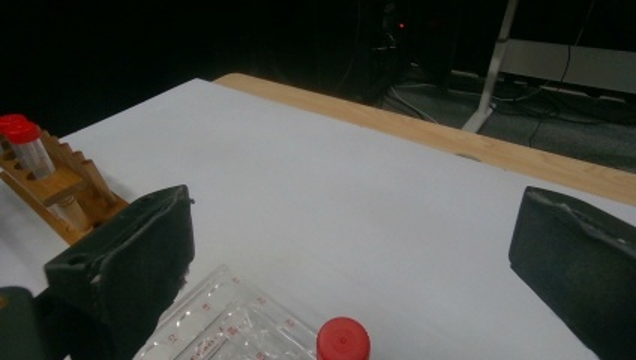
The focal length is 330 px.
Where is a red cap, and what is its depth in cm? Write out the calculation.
Location: (342, 341)
Endpoints: (318, 338), (368, 338)
Size in the image = 368 - 318 = 50 px
Real size ≈ 1.9 cm
Depth = focal length × real size / size in the image = 330 × 1.9 / 50 = 12.5 cm
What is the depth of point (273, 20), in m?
1.592
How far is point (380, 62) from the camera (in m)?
1.804
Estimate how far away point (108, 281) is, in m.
0.057
